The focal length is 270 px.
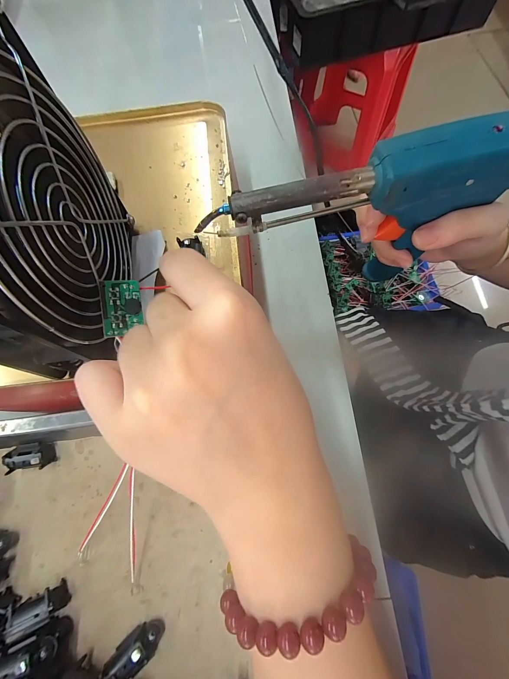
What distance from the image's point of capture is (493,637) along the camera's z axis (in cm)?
61.2

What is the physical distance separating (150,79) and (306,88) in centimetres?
112.5

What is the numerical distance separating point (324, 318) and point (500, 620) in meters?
0.93

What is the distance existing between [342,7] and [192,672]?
1.23 metres

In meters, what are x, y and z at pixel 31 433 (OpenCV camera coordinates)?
(-0.166, 0.070, 0.200)

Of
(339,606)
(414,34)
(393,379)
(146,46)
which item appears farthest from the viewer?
(414,34)

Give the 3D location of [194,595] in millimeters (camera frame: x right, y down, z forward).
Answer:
(-39, 168, 176)

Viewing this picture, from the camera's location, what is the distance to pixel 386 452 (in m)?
0.38

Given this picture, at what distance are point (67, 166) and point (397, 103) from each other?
139.1 centimetres

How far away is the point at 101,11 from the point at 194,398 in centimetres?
65.2

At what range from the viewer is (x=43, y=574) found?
0.18 metres

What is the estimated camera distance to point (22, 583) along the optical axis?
182 millimetres

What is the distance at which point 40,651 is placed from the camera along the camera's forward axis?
154 millimetres

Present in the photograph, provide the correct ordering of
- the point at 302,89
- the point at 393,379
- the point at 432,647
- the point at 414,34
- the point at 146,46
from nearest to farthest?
the point at 393,379 → the point at 146,46 → the point at 432,647 → the point at 414,34 → the point at 302,89

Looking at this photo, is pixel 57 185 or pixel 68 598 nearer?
pixel 57 185

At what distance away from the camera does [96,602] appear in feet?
0.58

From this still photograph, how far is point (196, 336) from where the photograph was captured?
0.278 ft

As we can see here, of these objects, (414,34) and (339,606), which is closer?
(339,606)

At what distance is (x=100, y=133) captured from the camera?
0.771ft

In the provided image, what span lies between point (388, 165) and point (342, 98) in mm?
1540

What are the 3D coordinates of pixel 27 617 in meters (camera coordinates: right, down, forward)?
(-0.138, 0.169, 0.163)

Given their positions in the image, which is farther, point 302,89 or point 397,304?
point 302,89

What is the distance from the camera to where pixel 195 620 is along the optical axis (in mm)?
171
